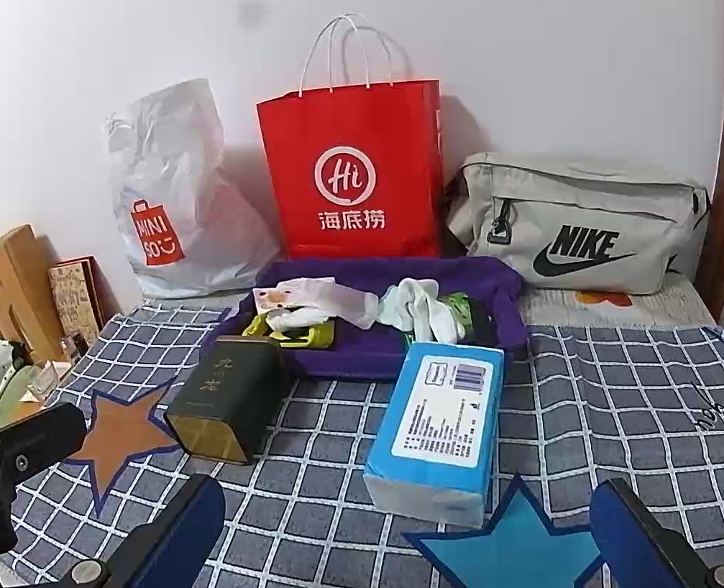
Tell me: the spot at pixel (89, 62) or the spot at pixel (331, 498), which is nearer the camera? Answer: spot at pixel (331, 498)
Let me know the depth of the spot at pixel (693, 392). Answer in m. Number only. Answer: 0.367
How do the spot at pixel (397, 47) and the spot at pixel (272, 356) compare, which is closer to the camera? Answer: spot at pixel (272, 356)
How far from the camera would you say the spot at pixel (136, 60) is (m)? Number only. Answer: 0.653
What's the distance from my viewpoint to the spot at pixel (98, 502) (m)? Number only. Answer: 0.353
